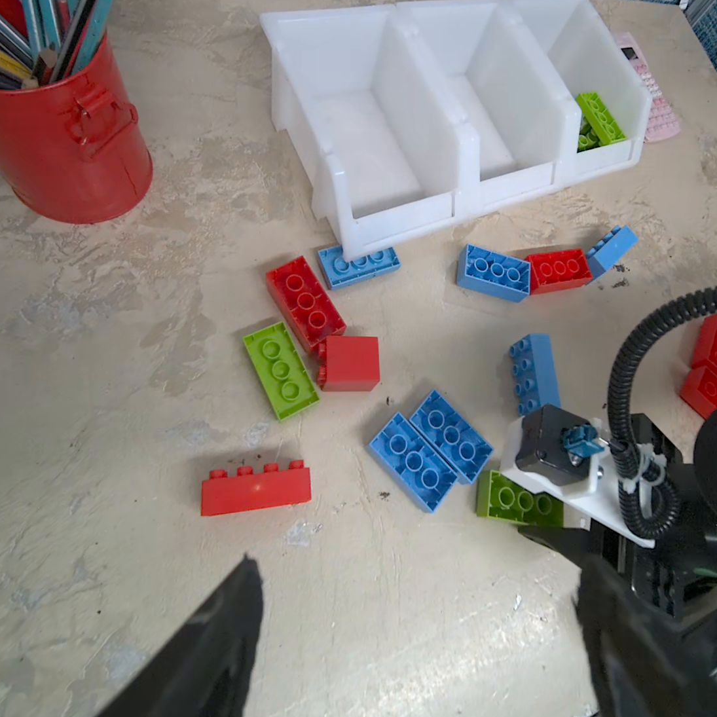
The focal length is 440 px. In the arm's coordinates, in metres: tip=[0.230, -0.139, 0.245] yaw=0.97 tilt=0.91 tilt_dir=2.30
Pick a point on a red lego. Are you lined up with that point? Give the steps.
Red lego: at (256, 490)
Going straight down, the gripper lands at: (314, 546)
Error right in the picture ≈ -0.040 m
Error up in the picture ≈ 0.031 m
Picture right, in the arm's axes = (cos(yaw), sin(yaw)) = (cos(0.97), sin(0.97)) = (0.565, 0.825)
Picture up, in the arm's axes = (-sin(yaw), cos(yaw)) = (-0.825, 0.565)
Move = error right × picture right + error up × picture up = -0.040 × (0.565, 0.825) + 0.031 × (-0.825, 0.565) = (-0.048, -0.015) m
Goal = tip + move = (0.230, -0.139) + (-0.048, -0.015) = (0.182, -0.154) m
Length of the move = √((-0.048)² + (-0.015)²) = 0.050 m
Lined up (within 0.02 m)? 0.050 ≥ 0.02, so no
